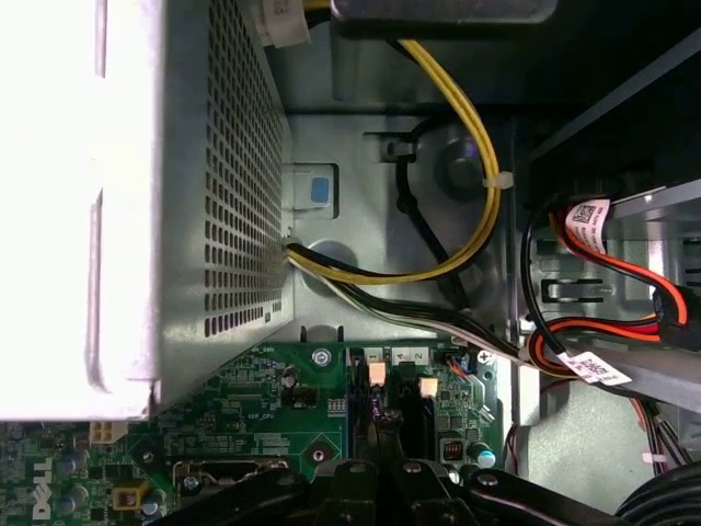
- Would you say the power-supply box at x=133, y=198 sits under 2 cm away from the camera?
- no
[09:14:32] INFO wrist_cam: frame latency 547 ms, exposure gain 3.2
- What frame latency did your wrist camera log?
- 547 ms
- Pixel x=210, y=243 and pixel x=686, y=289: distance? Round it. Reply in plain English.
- About 13 cm.
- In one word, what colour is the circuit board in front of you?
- Green
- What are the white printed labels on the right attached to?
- Bundled cables
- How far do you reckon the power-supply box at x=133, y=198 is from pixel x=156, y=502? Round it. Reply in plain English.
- Around 18 cm.
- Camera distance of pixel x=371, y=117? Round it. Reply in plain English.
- 21 cm or so.
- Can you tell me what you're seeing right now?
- I see the inside of a Dell computer case, with a perforated metal box on the left, bundled wires and a green circuit board.
